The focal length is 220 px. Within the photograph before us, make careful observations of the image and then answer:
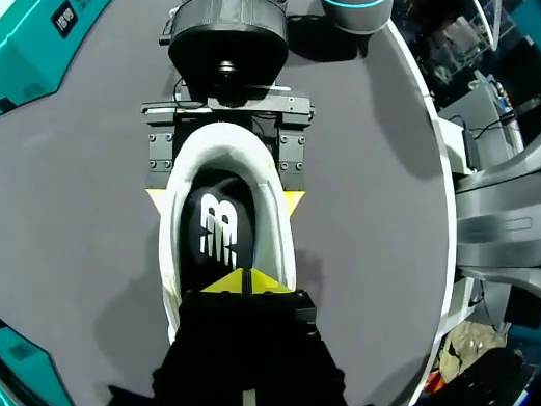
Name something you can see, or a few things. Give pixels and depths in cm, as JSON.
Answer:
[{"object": "black insole", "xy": [214, 236], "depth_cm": 16.1}]

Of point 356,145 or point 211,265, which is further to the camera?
point 356,145

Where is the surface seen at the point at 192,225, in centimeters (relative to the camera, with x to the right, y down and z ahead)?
(-5.8, 1.8, 15.7)

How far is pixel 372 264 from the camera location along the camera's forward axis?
0.231 m

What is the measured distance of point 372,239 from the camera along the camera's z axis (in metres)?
0.235

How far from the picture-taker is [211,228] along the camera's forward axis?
161 millimetres

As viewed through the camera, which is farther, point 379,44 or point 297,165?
point 379,44

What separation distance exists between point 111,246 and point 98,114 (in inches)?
6.29

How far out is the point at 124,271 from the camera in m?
0.180

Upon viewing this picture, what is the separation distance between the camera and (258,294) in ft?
0.301

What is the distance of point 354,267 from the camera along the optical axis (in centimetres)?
22.7

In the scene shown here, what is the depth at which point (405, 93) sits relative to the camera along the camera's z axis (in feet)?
0.934

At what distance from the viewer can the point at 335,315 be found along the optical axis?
216 millimetres

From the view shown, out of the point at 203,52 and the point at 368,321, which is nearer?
the point at 203,52

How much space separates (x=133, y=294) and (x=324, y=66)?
363mm

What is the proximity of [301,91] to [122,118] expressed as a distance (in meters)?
0.217

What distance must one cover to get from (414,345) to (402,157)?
0.959 feet

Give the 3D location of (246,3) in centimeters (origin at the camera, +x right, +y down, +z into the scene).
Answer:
(-1.0, -9.5, 7.2)
